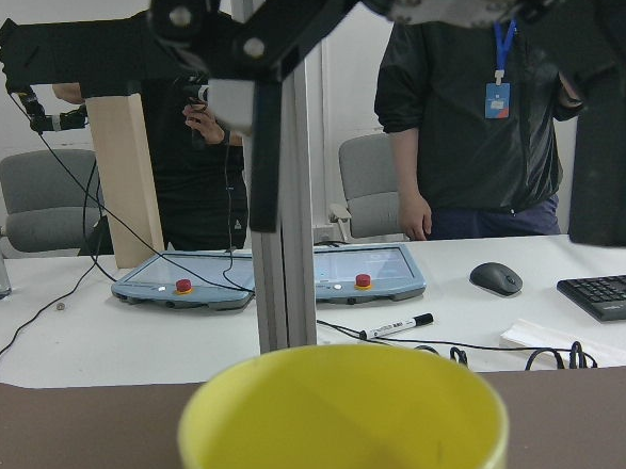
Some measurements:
Query: Quick one: depth of point column 128, row 248?
Result: 1.171 metres.
Query: For this photo, is point column 34, row 399 or point column 22, row 211 closer to the camera?
Result: Point column 34, row 399.
Query: Which has more distance from the camera: point column 190, row 445 or point column 374, row 438?
Result: Point column 374, row 438.
Query: which is deeper point column 449, row 379 or point column 498, row 41
Result: Point column 498, row 41.
Query: Measure point column 374, row 438 to point column 22, row 211, straight line.
Result: 2.322 metres.
